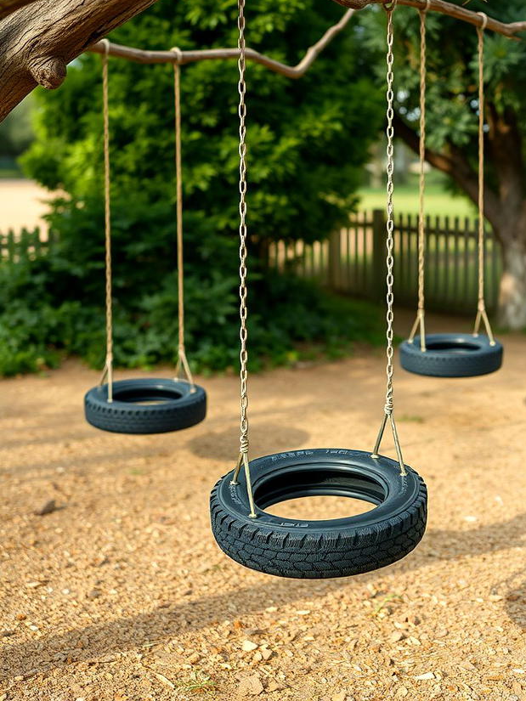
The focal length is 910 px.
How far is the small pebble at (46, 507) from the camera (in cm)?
556.2
